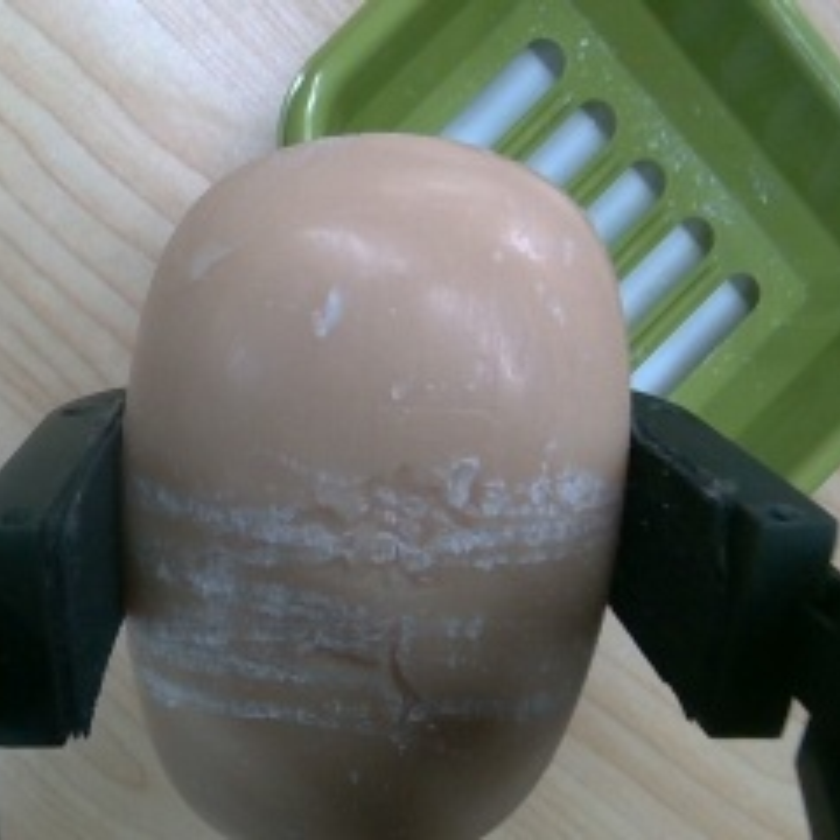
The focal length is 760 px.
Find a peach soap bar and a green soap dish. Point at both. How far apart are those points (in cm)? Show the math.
Peach soap bar: pixel (383, 456), depth ≈ 7.4 cm
Green soap dish: pixel (785, 211), depth ≈ 16.6 cm
Gap across the image ≈ 10.8 cm
Depth gap = 16.6 − 7.4 = 9.2 cm
Straight-line distance = √(gap across the image² + depth gap²) = √(10.8² + 9.2²) = 14.2 cm
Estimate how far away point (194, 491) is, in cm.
8.0
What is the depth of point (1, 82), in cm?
16.2
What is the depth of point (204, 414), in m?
0.08
